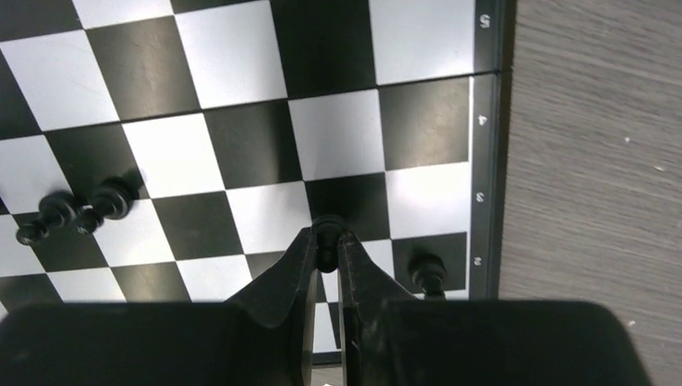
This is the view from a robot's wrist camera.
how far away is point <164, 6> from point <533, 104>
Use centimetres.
13.8 cm
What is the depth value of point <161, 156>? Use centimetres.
14.7 cm
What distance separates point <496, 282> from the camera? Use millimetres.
175 mm
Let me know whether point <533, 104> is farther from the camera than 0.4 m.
no
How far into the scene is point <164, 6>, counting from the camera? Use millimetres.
122 mm
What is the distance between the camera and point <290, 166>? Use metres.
0.149 m
